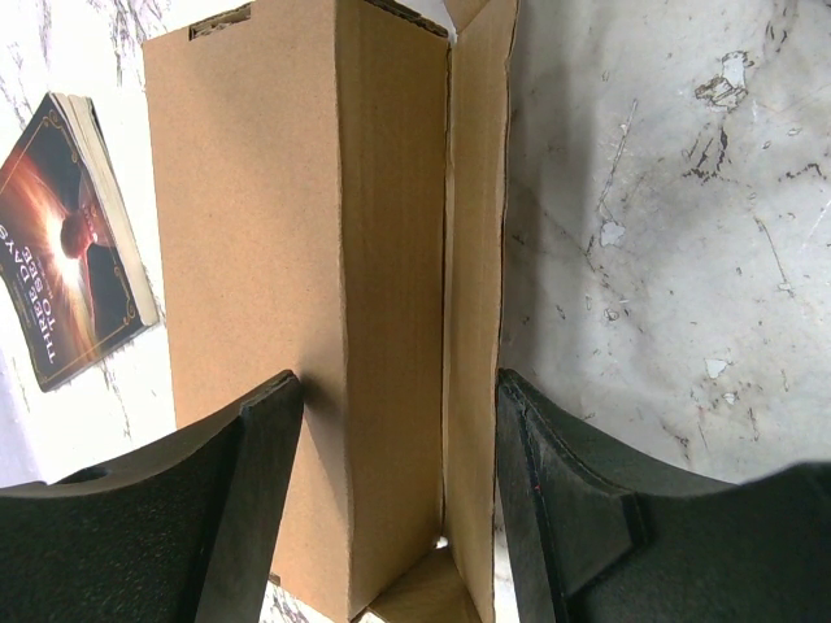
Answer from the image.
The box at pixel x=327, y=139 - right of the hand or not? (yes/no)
No.
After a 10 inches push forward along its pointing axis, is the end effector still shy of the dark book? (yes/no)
No.
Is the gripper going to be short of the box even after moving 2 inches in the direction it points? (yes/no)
No.
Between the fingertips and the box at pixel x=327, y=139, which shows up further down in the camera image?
The fingertips.
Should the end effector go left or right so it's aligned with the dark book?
left
